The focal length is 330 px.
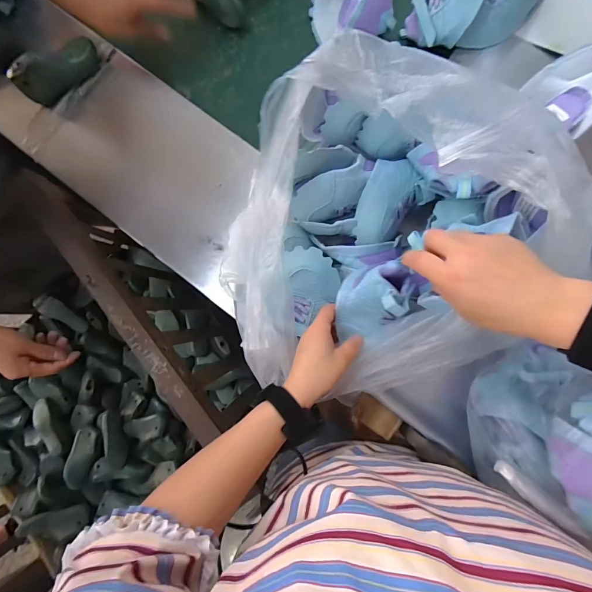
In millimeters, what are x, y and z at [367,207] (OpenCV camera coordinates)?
(91, -112, 420)

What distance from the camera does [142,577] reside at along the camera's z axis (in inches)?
9.06

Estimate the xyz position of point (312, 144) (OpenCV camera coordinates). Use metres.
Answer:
(0.024, -0.216, 0.480)

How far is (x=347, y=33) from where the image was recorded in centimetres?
35.1

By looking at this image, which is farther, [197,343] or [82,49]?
[197,343]

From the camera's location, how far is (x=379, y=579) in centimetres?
16.2

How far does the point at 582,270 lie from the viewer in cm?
27.5

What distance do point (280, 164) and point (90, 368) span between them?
821 millimetres

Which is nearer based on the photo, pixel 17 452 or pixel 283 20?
pixel 283 20

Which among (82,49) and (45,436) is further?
(45,436)

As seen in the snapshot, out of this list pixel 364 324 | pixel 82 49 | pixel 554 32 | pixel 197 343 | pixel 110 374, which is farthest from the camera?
pixel 110 374

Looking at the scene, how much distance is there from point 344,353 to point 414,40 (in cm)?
53.3

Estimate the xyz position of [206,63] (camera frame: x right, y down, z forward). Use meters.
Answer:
(-0.158, -0.411, 0.604)

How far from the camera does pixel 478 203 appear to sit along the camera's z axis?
0.39 meters

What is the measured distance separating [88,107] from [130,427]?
0.72 m

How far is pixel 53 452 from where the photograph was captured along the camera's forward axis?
0.83 m

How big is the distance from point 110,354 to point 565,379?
3.214 ft

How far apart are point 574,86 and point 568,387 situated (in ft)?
1.33

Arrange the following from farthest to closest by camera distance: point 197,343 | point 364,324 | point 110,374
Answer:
point 110,374 → point 197,343 → point 364,324

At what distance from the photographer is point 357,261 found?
0.46 metres

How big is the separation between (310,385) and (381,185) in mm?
256

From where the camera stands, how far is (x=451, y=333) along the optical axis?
1.160 feet

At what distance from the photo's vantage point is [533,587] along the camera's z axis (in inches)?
6.10
